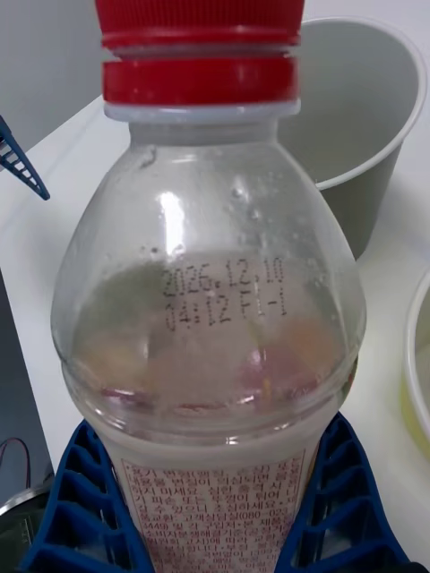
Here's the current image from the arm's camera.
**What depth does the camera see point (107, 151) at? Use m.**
0.723

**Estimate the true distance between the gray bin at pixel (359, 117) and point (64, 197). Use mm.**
551

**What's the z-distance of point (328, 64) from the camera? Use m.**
0.356

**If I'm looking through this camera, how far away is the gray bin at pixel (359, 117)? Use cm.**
37.2

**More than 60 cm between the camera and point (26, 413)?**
yes

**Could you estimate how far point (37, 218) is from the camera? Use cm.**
68.6

